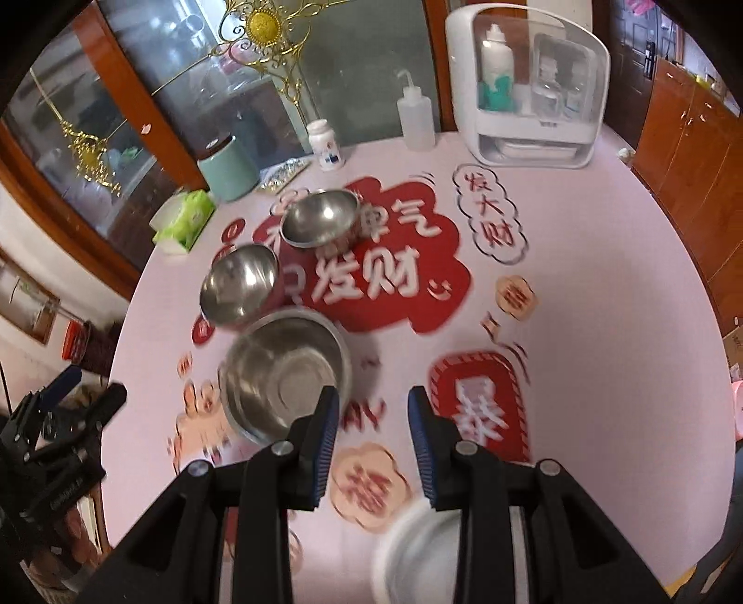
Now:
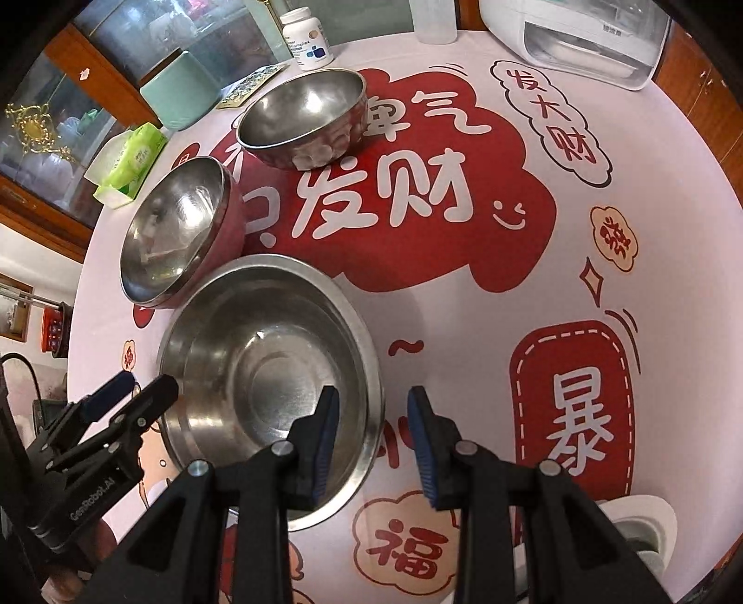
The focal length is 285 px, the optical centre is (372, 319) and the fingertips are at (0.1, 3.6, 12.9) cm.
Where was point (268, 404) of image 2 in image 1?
[290, 392]
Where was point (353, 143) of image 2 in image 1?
[351, 243]
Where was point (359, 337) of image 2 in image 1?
[346, 358]
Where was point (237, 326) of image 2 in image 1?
[277, 347]
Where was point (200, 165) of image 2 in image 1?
[259, 249]
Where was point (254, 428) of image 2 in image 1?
[280, 405]
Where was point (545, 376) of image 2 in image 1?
[451, 382]
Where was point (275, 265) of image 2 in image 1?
[304, 316]
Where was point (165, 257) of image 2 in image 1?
[232, 301]
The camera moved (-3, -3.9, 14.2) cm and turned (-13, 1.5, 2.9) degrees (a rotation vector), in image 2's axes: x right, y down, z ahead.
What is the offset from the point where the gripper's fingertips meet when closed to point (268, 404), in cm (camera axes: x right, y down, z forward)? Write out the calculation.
Same point in image 1: (290, 392)
Lens distortion: small
Without the rotation = (290, 392) rotated by (13, -1.5, -2.9) degrees = (287, 330)
Parallax in y = 330 - 404 = -74 px
Pixels from centre = 330 - 319 = 11 px
Depth = (focal length * move down - pixels from centre * move ahead) / parallax = (285 * (-3.9) - 11 * 14.2) / (-74) = (-1111.5 - 156.2) / (-74) = -1267.7 / (-74) = 17.1 cm
Right of the camera ≈ -6.8 cm
Down from the camera ≈ 5.6 cm
From the fingertips = (right, down, depth) - fingertips = (-6.8, 5.6, 17.1) - (0.1, 3.6, 12.9) = (-6.9, 2.0, 4.2) cm
Between the fingers? no
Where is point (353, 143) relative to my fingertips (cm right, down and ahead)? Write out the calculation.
Same point in image 1: (351, 243)
Lens distortion: too large to triangulate
Estimated depth ≈ 19.4 cm
Right of the camera ≈ -1.6 cm
Down from the camera ≈ -14.0 cm
From the fingertips = (right, down, depth) - fingertips = (-1.6, -14.0, 19.4) - (0.1, 3.6, 12.9) = (-1.7, -17.6, 6.5) cm
Between the fingers? no
